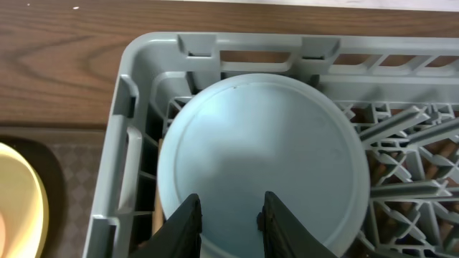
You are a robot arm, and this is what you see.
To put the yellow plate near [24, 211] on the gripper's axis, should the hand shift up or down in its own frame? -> Move the gripper down.
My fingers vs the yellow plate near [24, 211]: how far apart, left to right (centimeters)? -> Looks like 19.6 cm to the left.
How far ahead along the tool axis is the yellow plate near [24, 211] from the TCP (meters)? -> 0.096 m.
